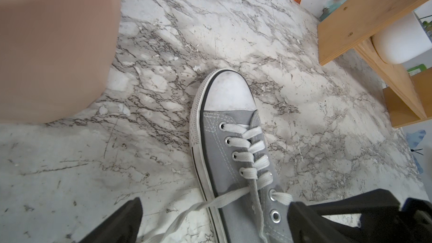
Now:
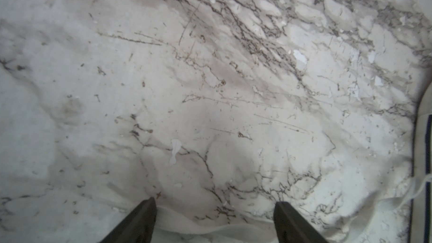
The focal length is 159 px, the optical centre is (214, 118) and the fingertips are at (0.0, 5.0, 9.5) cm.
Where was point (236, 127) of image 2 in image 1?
[164, 205]
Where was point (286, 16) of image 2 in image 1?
[187, 108]
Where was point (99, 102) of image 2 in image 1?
[30, 237]
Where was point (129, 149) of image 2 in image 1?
out of view
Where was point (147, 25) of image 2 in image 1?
[71, 151]
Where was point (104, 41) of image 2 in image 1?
[28, 179]
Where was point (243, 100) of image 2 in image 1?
[166, 182]
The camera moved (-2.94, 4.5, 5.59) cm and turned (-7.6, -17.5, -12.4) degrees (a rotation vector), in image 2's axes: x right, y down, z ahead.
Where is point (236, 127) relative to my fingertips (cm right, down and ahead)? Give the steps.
Same point in image 1: (164, 205)
Lens distortion: small, but non-square pixels can throw off triangulation
Estimated depth: about 11.7 cm
Right of the camera = (x - centre x) * depth / focal length = (236 - 214) * 11.7 / 159 = 1.6 cm
Down from the camera = (y - centre y) * depth / focal length = (127 - 118) * 11.7 / 159 = 0.7 cm
Offset = (right, down, depth) - fingertips = (1.6, 0.7, 11.7) - (0.0, 5.0, 9.5) = (1.6, -4.3, 2.2) cm
Is that point where the fingertips would close? no
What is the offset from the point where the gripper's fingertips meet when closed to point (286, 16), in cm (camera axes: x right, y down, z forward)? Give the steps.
Same point in image 1: (187, 108)
Lens distortion: small
Without the rotation = (187, 108) rotated by (7.6, 17.5, 12.4) degrees = (241, 86)
Disparity in y = 86 - 16 = 70 px
Pixels from centre = 86 - 118 = -32 px
Depth = (focal length * move down - pixels from centre * move ahead) / disparity = (159 * 4.5 - (-32) * 5.59) / 70 = (715.5 - (-178.88)) / 70 = 894.38 / 70 = 12.8 cm
Right of the camera: about 5.8 cm
Down from the camera: about -7.8 cm
Offset = (right, down, depth) - fingertips = (5.8, -7.8, 12.8) - (0.0, 5.0, 9.5) = (5.8, -12.8, 3.3) cm
Is that point where the fingertips would close? no
